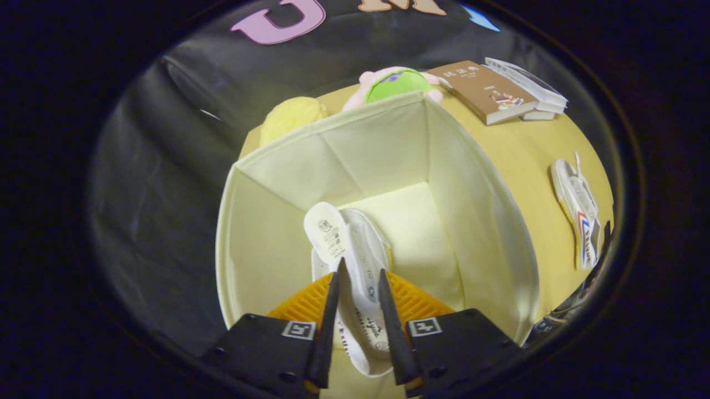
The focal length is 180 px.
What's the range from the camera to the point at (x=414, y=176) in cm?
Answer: 23.2 centimetres
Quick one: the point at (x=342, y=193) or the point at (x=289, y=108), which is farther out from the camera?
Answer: the point at (x=289, y=108)
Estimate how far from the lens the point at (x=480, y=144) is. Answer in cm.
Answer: 26.6 centimetres
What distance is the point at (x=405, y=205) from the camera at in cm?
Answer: 25.1 centimetres
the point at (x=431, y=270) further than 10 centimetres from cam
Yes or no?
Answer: yes
